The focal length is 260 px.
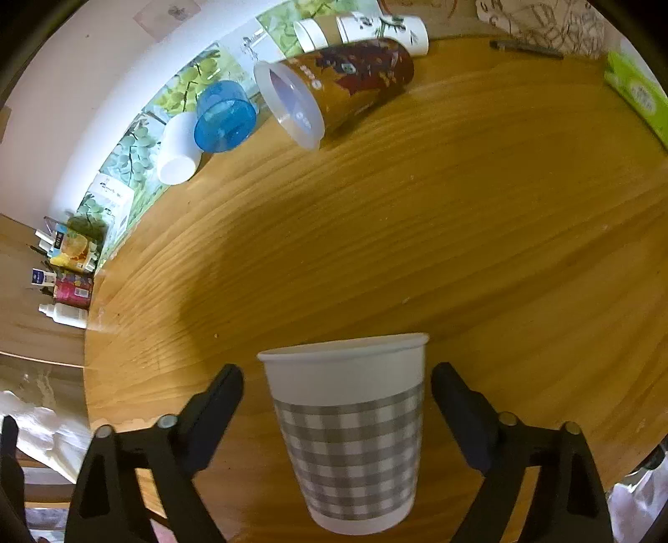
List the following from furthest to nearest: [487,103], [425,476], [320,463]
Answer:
[487,103], [425,476], [320,463]

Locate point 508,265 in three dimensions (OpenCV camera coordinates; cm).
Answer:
(9.6, -1.7, 12.2)

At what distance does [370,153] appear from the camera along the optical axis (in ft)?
0.56

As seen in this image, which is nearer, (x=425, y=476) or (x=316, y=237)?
(x=425, y=476)

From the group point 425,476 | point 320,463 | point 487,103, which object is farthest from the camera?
point 487,103

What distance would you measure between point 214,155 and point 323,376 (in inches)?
11.87

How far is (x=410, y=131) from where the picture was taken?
0.16m

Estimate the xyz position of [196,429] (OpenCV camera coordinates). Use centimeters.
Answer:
(-4.7, 4.5, 6.8)

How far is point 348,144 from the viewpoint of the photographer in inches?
7.09

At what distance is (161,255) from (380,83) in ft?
0.93

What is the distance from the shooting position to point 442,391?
94 mm

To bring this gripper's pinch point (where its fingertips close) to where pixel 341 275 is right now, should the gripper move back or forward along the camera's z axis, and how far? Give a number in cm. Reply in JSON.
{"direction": "forward", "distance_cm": 2.8}

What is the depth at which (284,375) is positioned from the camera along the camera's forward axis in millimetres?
81

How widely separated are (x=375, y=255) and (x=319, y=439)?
4.26 inches

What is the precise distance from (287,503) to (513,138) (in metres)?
0.31

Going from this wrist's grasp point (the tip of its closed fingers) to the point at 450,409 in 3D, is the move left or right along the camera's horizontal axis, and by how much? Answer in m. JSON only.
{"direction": "right", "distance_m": 0.042}

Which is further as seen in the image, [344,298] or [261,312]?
[261,312]

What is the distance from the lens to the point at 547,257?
0.11 metres

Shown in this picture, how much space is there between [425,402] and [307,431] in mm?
74

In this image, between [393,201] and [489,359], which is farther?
[393,201]

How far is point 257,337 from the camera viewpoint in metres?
0.17

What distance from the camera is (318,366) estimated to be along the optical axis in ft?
0.25

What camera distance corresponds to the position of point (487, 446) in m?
0.06

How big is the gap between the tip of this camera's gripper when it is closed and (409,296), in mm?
54

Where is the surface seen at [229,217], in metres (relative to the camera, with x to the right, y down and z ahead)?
(-0.098, -0.070, 0.210)

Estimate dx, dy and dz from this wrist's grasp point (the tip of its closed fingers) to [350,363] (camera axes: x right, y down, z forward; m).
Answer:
(0.003, -0.017, -0.056)

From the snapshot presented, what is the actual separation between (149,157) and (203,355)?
0.38 metres
